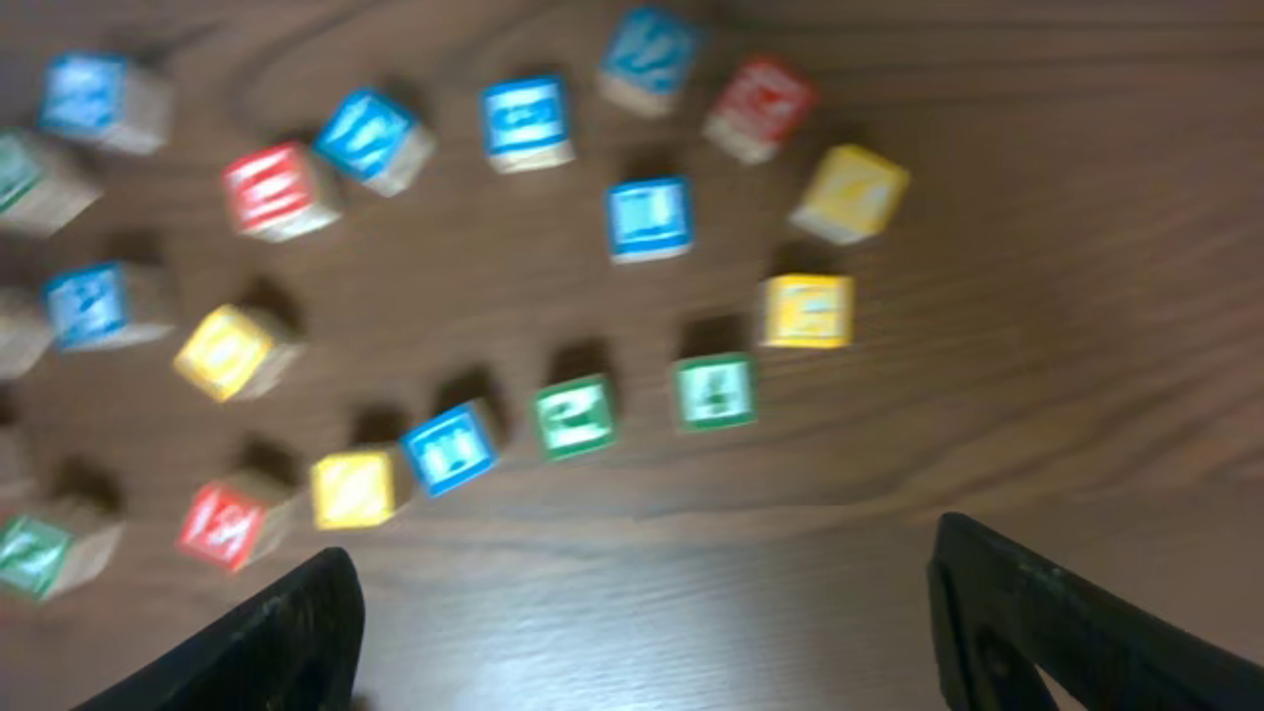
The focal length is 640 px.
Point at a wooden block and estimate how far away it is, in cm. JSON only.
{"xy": [239, 352], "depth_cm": 27.9}
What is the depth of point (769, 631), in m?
0.308
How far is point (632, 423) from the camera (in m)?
0.308
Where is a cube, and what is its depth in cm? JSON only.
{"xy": [524, 105], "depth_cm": 27.7}
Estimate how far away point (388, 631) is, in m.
0.310
